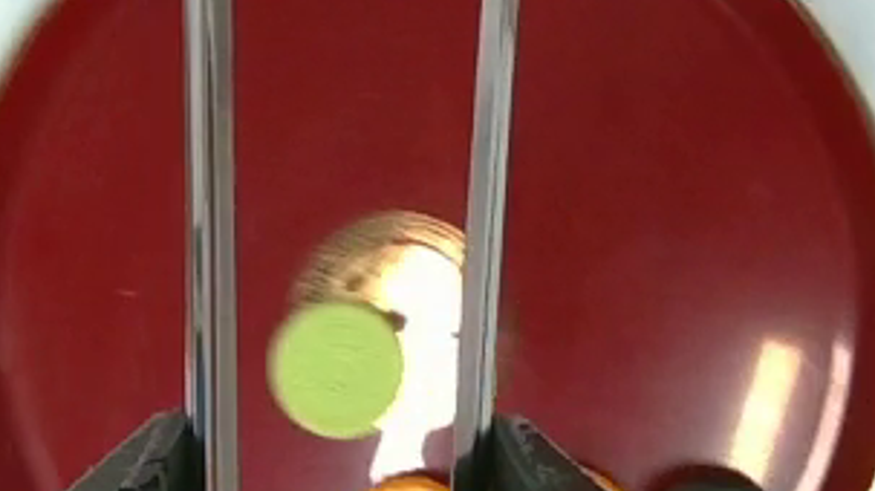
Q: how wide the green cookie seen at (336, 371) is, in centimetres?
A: 4.4
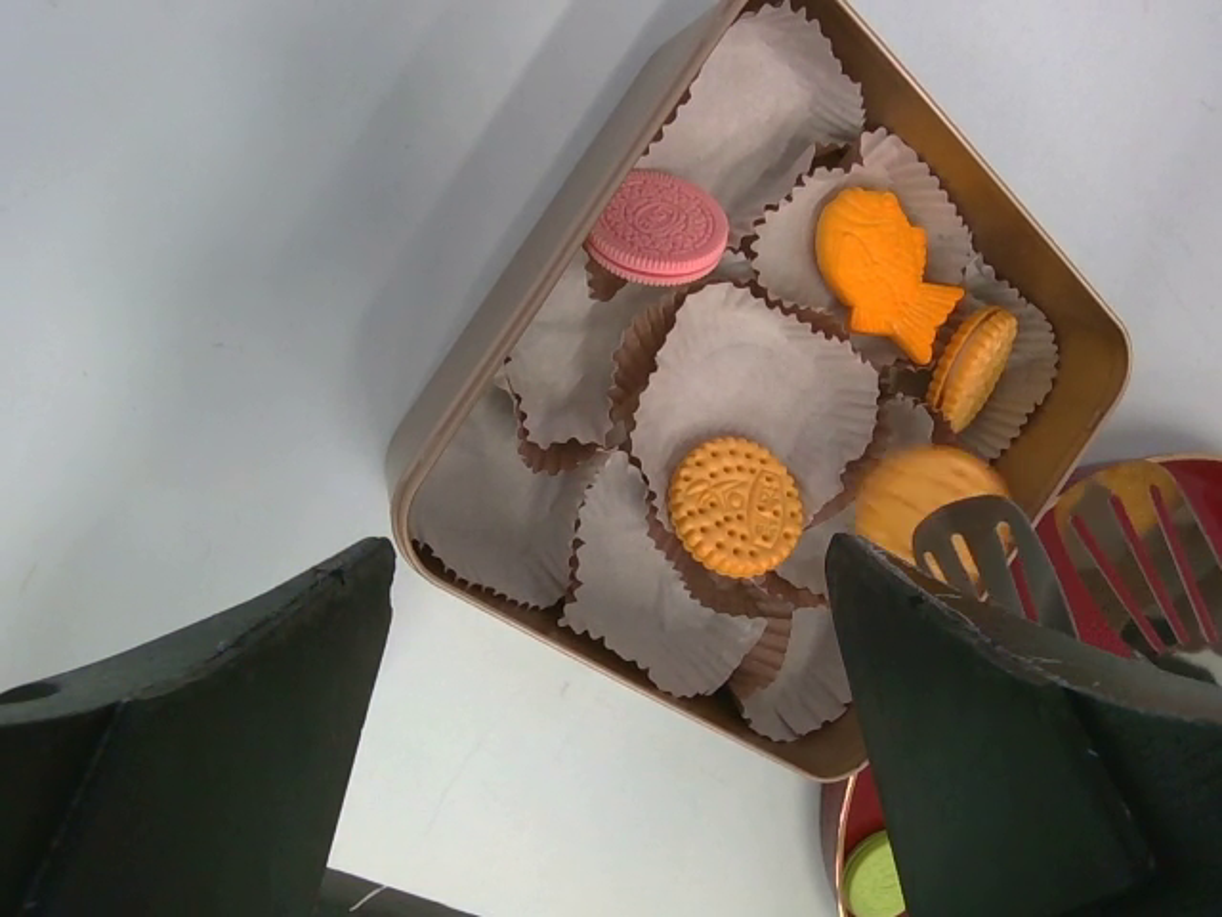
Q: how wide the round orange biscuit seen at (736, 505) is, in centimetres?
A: 4.9
